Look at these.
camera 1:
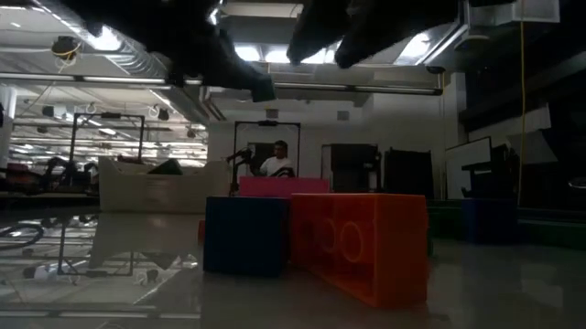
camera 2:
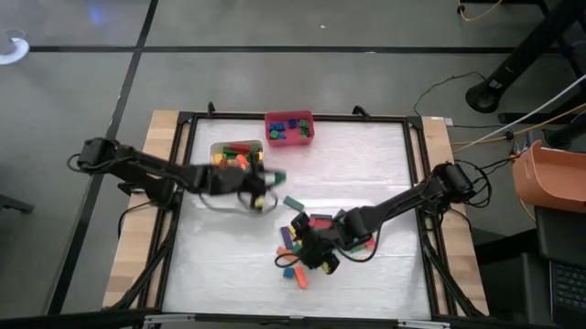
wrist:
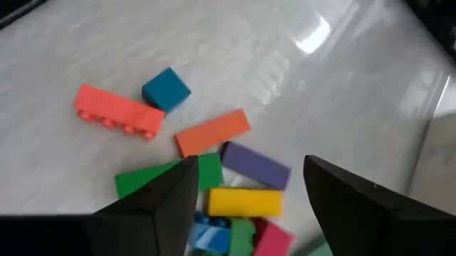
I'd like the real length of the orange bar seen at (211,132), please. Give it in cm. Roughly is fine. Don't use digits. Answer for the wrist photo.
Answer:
Seven centimetres.
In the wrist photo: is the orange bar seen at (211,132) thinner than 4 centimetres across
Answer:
Yes.
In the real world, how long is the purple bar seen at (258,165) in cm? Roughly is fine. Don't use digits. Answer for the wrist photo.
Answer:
Eight centimetres.
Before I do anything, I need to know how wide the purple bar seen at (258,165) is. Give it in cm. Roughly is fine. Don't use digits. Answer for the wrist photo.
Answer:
Three centimetres.
